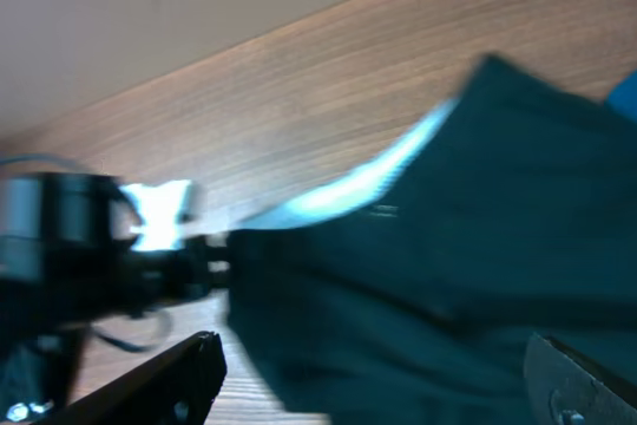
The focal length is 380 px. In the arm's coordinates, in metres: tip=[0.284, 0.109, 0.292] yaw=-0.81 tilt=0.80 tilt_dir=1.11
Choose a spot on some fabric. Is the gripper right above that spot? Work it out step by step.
Fabric: at (564, 230)
Going straight down, the gripper lands at: (479, 340)
Offset right in the image ~ 0.086 m
Offset up in the image ~ 0.099 m
Image right, in the arm's axes = (cos(yaw), sin(yaw)) = (cos(-0.81), sin(-0.81)) = (0.689, -0.724)
Image up, in the arm's axes = (-sin(yaw), cos(yaw)) = (0.724, 0.689)
Move = offset right * image right + offset up * image up = 0.086 * (0.689, -0.724) + 0.099 * (0.724, 0.689) = (0.131, 0.006) m
Target = tip + move = (0.284, 0.109) + (0.131, 0.006) = (0.415, 0.115) m
Length of the move = sqrt(0.131**2 + 0.006**2) = 0.131 m
Lined up (within 0.02 m)? 0.131 >= 0.02, so no
